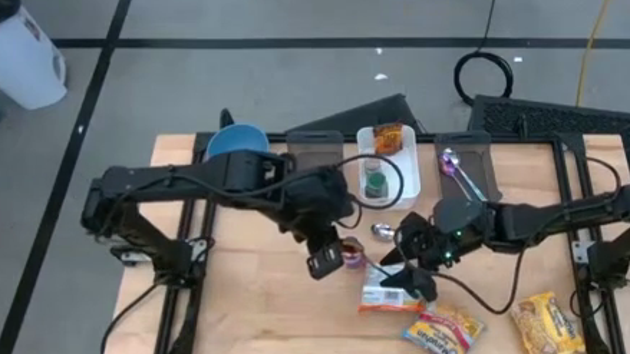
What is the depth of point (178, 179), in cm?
61.0
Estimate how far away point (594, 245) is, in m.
0.906
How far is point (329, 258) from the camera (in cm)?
68.4
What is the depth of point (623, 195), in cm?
67.3
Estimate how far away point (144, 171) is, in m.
0.623
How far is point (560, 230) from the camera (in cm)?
72.6
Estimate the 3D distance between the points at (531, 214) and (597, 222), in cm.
9.7
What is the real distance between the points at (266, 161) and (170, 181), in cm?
12.8
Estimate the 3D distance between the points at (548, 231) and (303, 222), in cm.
38.9
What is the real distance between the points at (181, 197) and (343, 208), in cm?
22.9
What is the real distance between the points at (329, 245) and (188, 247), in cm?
39.6
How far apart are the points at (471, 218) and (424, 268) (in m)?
0.120
